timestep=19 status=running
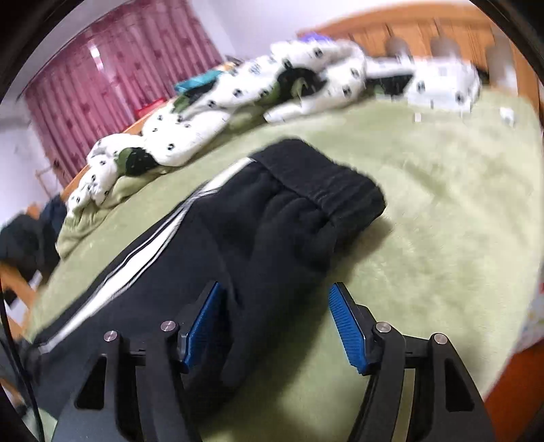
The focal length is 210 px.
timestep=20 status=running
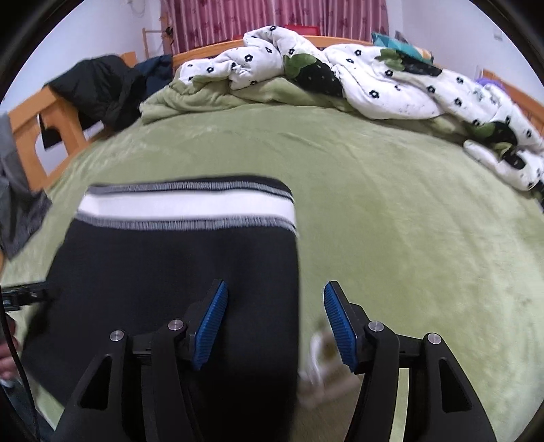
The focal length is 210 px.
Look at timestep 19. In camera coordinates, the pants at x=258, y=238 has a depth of fourteen centimetres.
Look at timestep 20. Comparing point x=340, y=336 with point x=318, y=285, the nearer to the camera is point x=340, y=336.
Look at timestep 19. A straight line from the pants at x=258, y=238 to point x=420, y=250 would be twelve centimetres long.
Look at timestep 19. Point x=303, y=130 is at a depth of forty-one centimetres.
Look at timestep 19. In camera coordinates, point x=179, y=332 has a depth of seven centimetres.
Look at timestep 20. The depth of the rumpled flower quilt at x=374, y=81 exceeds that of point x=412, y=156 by eight centimetres.
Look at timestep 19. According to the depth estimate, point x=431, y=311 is nine centimetres from the camera.
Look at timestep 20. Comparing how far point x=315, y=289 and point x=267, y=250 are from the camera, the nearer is point x=267, y=250.
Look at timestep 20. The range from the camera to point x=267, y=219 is fifteen centimetres.
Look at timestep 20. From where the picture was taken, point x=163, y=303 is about thirteen centimetres away.
